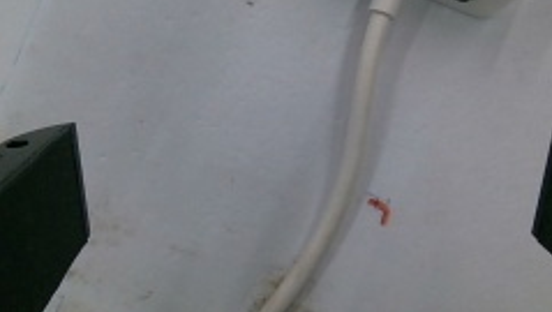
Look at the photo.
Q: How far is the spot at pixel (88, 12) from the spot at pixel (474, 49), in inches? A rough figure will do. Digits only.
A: 6
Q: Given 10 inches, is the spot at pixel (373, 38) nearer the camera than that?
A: Yes
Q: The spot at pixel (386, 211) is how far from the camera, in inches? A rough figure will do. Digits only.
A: 8
